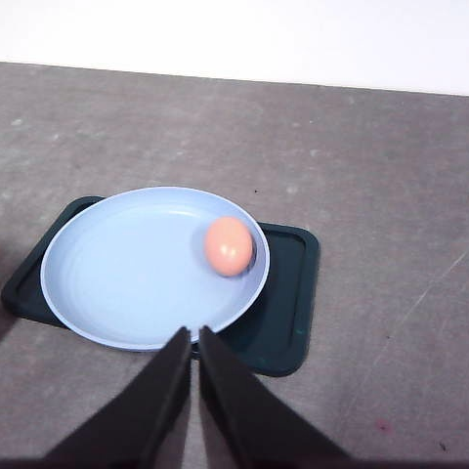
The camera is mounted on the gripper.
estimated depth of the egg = 38.0 centimeters
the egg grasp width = 4.1 centimeters
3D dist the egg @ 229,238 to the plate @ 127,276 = 10.0 centimeters
